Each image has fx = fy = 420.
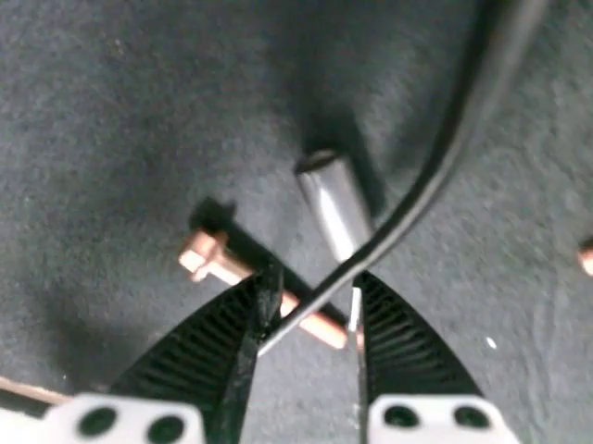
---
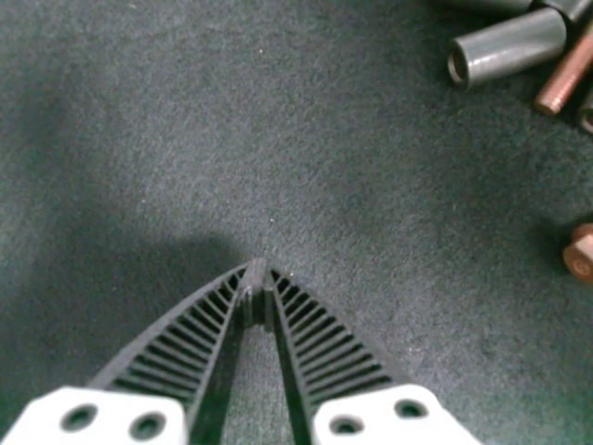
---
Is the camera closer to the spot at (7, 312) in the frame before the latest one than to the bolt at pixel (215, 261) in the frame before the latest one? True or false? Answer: False.
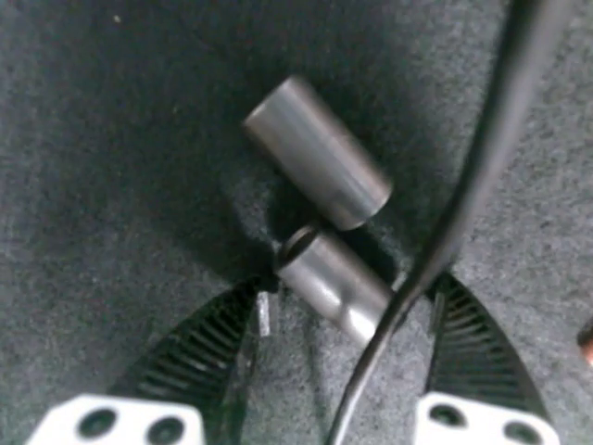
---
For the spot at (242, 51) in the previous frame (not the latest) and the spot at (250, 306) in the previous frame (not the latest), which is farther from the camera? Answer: The spot at (242, 51) in the previous frame (not the latest).
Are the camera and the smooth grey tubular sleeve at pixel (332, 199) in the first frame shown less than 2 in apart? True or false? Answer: False.
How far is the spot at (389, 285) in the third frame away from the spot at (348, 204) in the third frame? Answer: Around 1.4 in.
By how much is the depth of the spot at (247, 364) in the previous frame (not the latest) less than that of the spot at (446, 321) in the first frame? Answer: 1.1 in.
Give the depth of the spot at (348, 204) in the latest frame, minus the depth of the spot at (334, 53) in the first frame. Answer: -1.1 in.
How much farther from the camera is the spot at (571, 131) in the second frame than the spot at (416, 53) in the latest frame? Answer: 1.9 in.
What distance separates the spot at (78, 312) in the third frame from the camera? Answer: Around 5.1 in.
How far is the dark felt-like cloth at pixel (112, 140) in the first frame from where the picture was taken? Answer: Around 5.7 in.
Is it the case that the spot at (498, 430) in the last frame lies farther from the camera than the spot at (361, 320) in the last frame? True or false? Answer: False.
